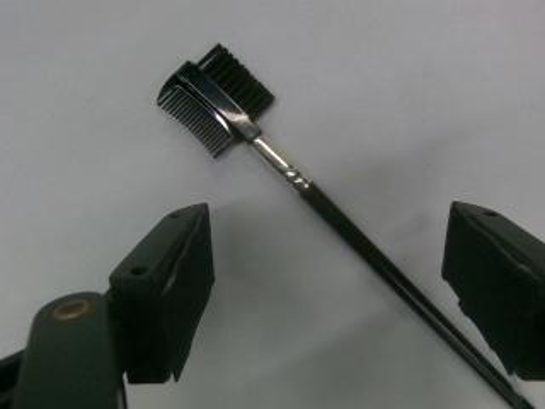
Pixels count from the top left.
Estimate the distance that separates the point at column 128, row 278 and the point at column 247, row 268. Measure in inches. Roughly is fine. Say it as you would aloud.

Two inches.

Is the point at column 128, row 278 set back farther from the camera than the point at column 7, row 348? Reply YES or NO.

NO.

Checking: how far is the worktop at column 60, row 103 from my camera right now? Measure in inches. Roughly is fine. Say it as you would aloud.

Four inches.

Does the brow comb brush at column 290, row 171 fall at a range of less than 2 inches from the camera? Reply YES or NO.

NO.

